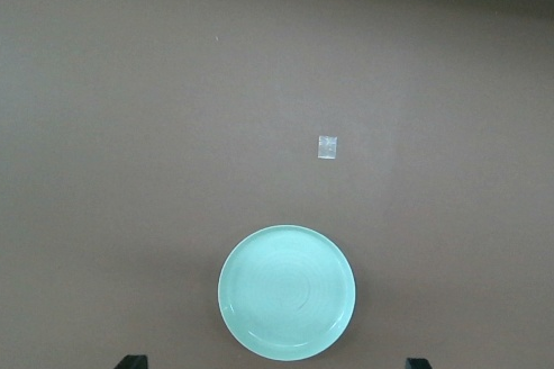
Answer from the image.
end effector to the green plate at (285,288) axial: 0.429 m
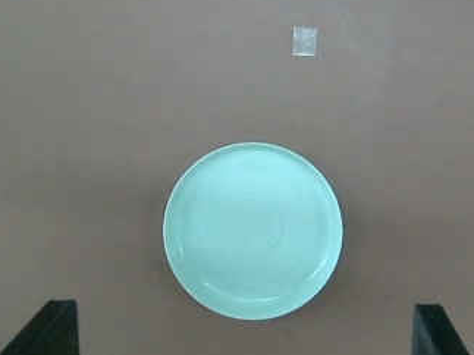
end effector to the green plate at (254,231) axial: 0.428 m
